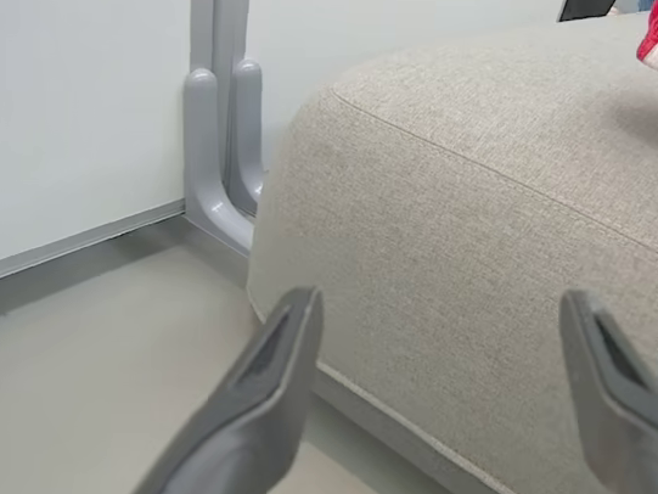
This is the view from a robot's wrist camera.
Find the seat and give the pixel.
Answer:
(618, 222)
